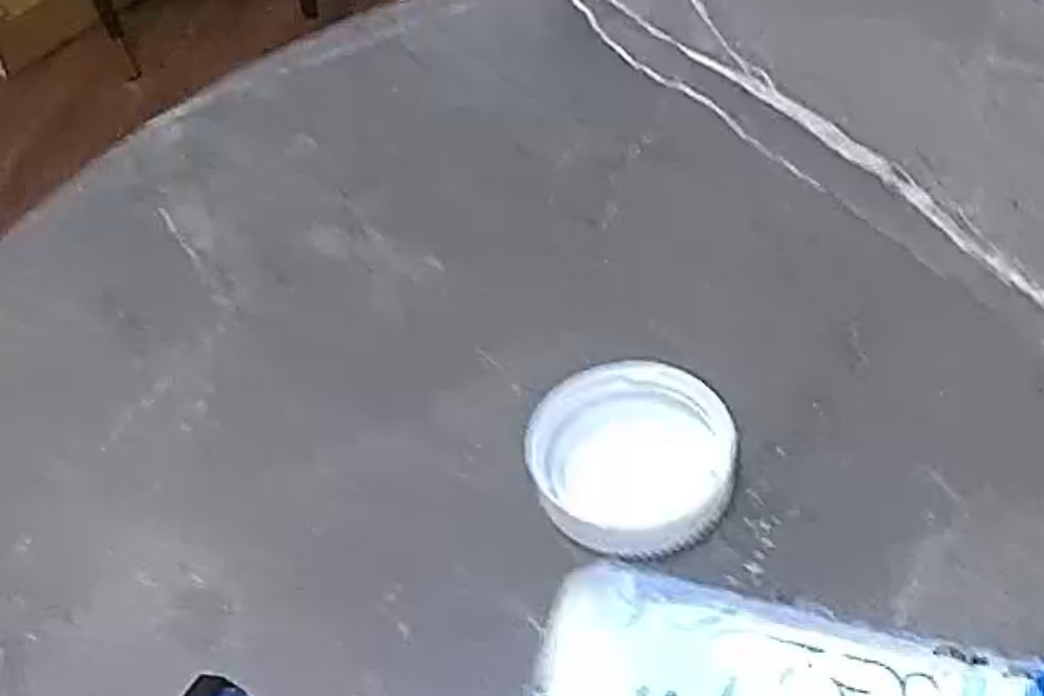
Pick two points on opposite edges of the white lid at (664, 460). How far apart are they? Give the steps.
Actual size: about 3.3 cm
Endpoints: (524, 460), (740, 460)
Size in the image = 740 - 524 = 216 px
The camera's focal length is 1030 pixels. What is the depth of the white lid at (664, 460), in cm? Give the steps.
Depth = focal length * actual size / size in the image = 1030 * 3.3 / 216 = 15.7 cm
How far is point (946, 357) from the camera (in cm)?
17.8
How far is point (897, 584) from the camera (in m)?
0.149
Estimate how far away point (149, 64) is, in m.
1.274
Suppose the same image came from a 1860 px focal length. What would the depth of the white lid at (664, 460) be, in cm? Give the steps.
Depth = focal length * actual size / size in the image = 1860 * 3.3 / 216 = 28.4 cm
